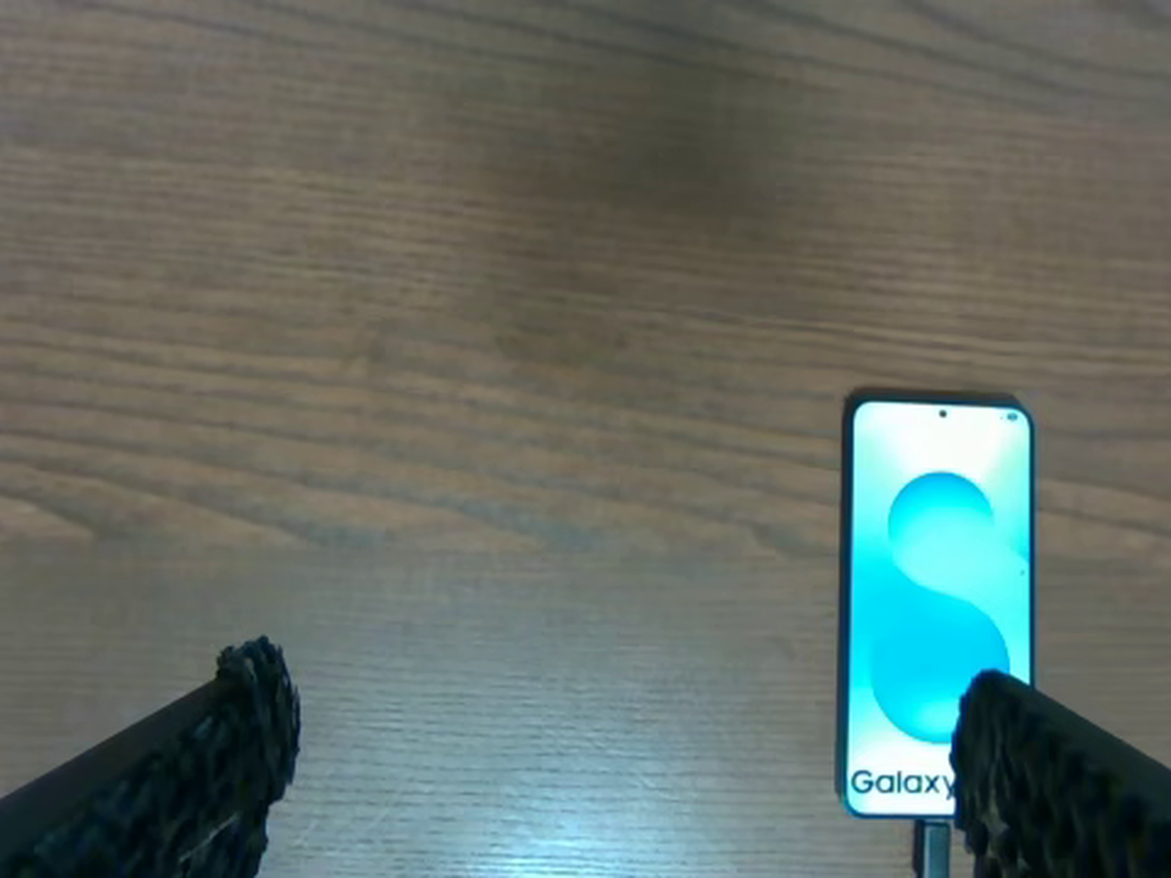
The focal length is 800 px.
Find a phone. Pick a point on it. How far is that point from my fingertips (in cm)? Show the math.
Where the fingertips would meet: at (616, 720), depth ≈ 9.5 cm
Phone: at (938, 447), depth ≈ 30.6 cm
Ahead = object depth − fingertip depth = 30.6 − 9.5 = 21.1 cm
Right of the fingertips ≈ 12.2 cm
Down from the fingertips ≈ -3.1 cm
Total distance = √(ahead² + right² + down²) = √(21.1² + 12.2² + (-3.1)²) = 24.6 cm
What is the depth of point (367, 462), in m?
0.292
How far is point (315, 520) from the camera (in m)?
0.288
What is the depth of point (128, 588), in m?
0.279
